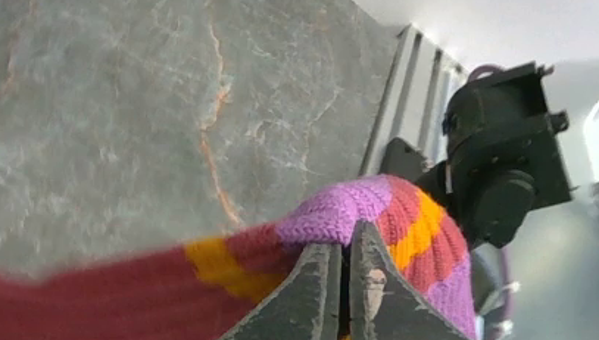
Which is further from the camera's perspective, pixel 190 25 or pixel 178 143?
pixel 190 25

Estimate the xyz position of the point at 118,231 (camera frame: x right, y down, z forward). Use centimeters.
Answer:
(-9.2, 3.1, 33.5)

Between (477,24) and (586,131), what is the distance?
0.353 meters

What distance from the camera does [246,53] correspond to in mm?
485

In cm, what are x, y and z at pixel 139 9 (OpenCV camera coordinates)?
(-10.8, -10.9, 44.0)

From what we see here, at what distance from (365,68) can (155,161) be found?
266 millimetres

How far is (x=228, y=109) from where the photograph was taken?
438mm

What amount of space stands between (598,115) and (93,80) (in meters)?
0.290

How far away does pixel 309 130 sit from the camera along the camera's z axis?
478 millimetres

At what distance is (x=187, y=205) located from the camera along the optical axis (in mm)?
371

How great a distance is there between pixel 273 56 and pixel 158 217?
0.196 meters

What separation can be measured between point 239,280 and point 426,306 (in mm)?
69

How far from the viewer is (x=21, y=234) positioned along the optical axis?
0.305 meters

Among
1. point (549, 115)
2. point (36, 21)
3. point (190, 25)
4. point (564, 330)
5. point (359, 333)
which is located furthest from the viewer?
point (564, 330)

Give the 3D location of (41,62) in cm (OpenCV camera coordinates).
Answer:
(-14.3, -6.0, 36.7)

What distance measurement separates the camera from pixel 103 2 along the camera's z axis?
0.424 meters

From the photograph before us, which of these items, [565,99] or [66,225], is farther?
[565,99]

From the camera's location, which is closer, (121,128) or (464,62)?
(121,128)

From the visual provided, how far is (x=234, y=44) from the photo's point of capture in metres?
0.481

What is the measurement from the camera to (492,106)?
37.6cm

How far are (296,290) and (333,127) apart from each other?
0.401m

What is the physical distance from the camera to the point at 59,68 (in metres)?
0.372

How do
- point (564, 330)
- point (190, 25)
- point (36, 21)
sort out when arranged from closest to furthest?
point (36, 21), point (190, 25), point (564, 330)
